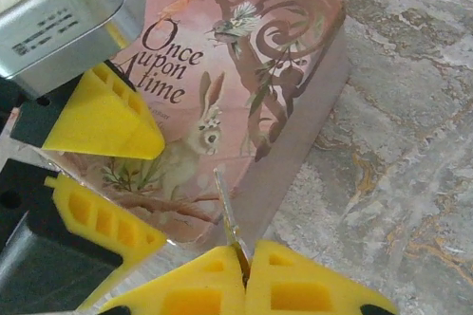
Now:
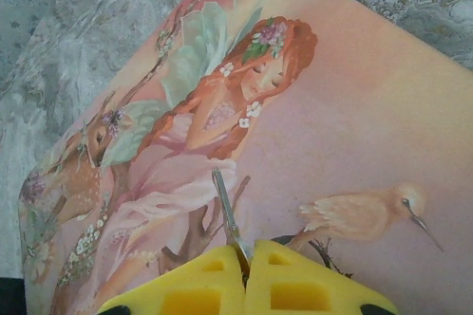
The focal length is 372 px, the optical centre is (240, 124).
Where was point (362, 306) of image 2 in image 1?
on the gripper
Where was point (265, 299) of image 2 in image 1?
on the gripper
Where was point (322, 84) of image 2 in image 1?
out of view
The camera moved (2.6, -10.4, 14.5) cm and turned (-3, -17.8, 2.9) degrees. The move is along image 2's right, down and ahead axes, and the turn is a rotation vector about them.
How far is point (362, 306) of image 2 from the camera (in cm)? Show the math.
In image 1: it moves with the camera, so can't triangulate
Depth by eye ≈ 6.2 cm
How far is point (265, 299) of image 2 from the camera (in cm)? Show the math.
In image 1: it moves with the camera, so can't triangulate
Depth by eye ≈ 6.6 cm
